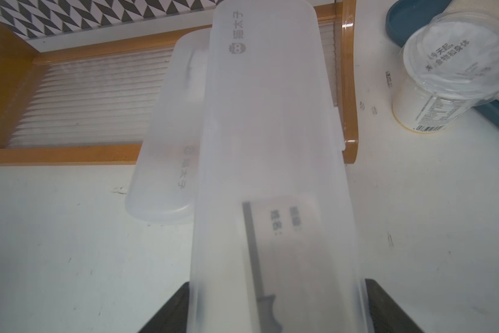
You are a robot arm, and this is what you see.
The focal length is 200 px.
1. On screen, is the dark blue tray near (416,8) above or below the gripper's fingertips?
above
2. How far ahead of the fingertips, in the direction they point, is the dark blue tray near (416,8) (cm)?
23.0cm
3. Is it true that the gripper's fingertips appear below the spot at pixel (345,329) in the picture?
no
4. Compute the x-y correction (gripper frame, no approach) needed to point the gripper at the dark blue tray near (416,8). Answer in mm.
176mm right; 137mm up
